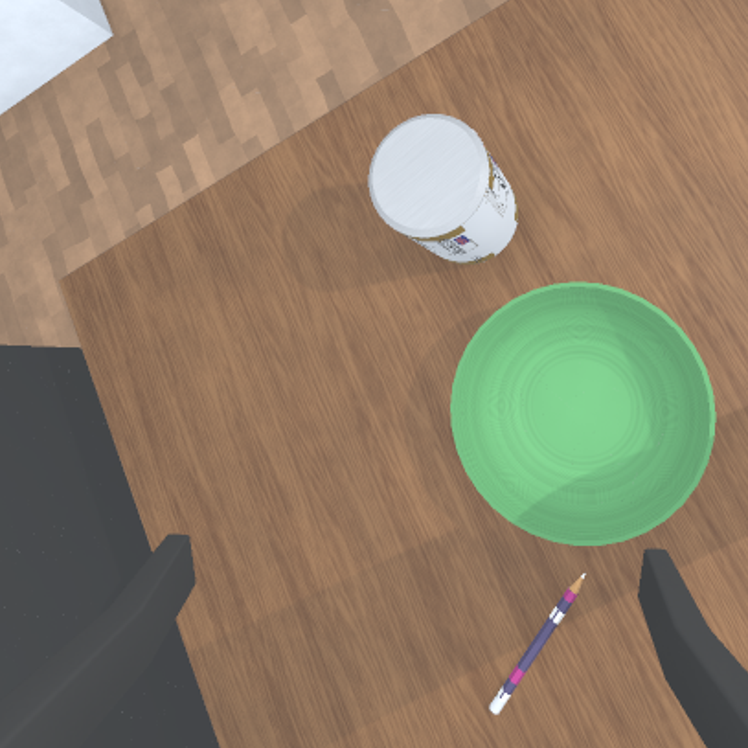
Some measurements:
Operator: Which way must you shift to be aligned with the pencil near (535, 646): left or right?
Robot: I'd say right.
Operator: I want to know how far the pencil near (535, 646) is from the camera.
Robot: Depth: 42.9 centimeters.
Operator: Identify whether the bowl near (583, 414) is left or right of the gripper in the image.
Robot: For the bowl near (583, 414), it's right.
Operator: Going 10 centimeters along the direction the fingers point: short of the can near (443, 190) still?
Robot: yes
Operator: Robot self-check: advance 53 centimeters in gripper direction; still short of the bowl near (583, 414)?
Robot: no
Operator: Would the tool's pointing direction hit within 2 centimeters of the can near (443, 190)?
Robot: no
